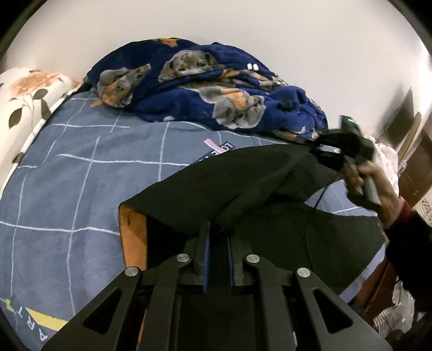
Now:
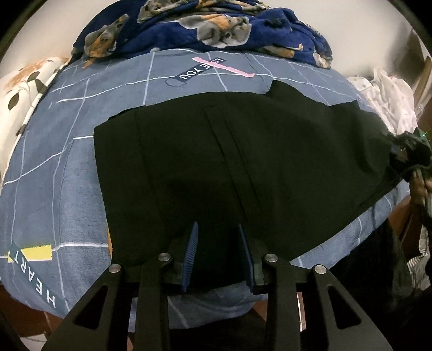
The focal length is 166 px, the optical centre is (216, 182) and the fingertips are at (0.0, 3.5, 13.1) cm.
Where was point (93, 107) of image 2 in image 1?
[102, 185]
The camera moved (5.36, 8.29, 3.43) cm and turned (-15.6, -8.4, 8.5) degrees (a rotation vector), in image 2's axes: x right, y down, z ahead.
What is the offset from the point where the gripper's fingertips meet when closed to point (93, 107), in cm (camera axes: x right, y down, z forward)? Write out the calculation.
In image 1: (102, 185)
Lens distortion: too large to triangulate
Depth by eye ≈ 18.6 cm
Right of the camera ≈ -19.1 cm
Down from the camera ≈ -11.8 cm
From the fingertips = (right, down, depth) − fingertips = (-19.1, -11.8, 18.6) − (0.0, 3.5, 13.1) = (-19.1, -15.3, 5.5) cm
Would the fingertips close on that exact spot? no
